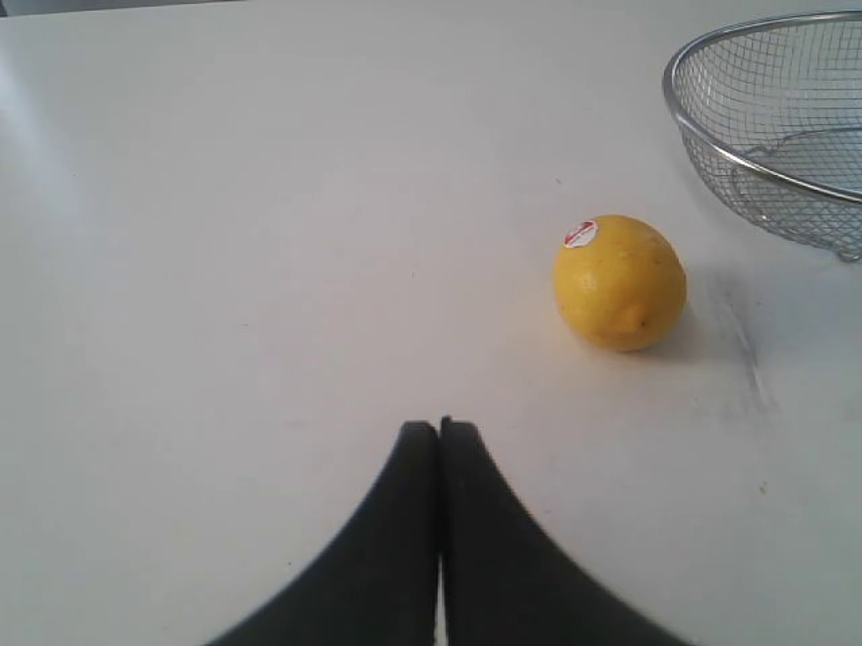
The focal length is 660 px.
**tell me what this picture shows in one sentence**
a round orange-yellow fruit with a red and white sticker sits on a white surface near a metal wire mesh basket, with black gripper fingers poking in from the bottom.

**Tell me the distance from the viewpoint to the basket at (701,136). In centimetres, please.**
31.4

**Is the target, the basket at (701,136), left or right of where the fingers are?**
right

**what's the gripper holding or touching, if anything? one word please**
nothing

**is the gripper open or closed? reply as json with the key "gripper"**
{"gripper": "closed"}

